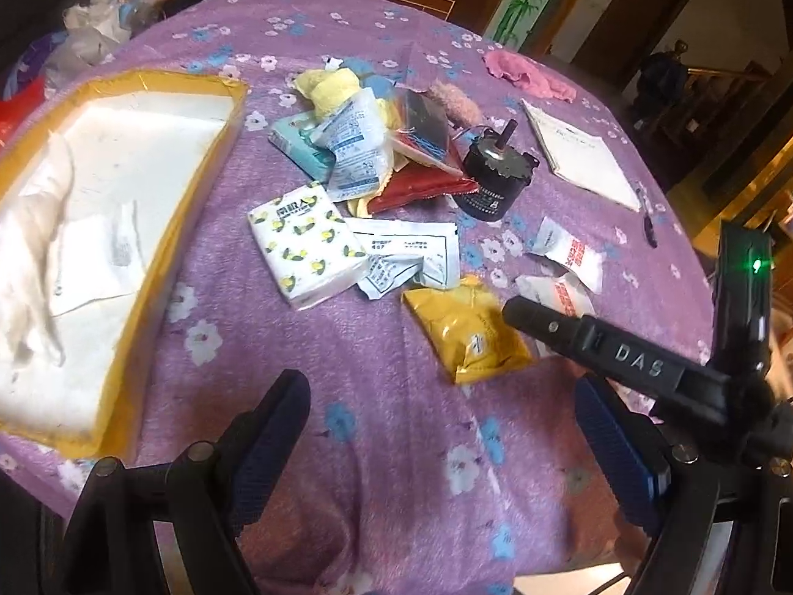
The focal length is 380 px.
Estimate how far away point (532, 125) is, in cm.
50.6
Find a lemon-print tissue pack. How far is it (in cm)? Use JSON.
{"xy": [307, 242], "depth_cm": 21.2}
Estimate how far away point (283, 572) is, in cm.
11.8
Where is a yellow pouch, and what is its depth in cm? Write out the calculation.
Location: (465, 331)
Endpoints: (444, 289), (496, 375)
Apparent size = √((496 - 444)² + (375 - 289)²) = 100 px
Physical size ≈ 6.2 cm
Distance = focal length × physical size / apparent size = 380 × 6.2 / 100 = 23.6 cm
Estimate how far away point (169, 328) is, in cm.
16.7
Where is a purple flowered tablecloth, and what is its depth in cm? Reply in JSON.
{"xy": [386, 435], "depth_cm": 18.3}
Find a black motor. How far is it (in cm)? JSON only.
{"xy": [494, 181], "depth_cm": 30.1}
